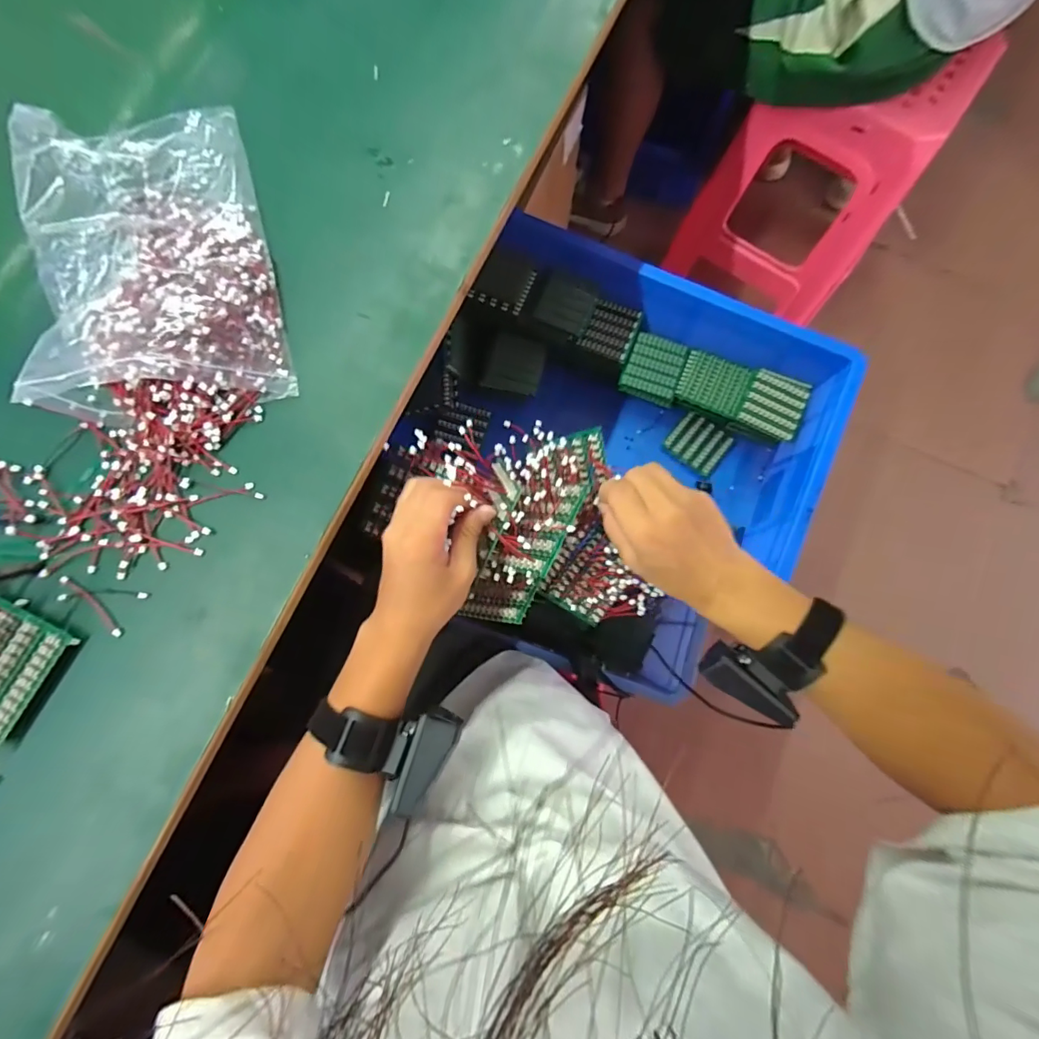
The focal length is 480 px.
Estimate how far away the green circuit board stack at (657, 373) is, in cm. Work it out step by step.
Edge pixels: (664, 337), (643, 399)
Real span ≈ 9.8 cm
Apparent span = √((664 - 643)² + (399 - 337)²) = 65 px
Depth = focal length × real span / apparent span = 480 × 9.8 / 65 = 72.4 cm
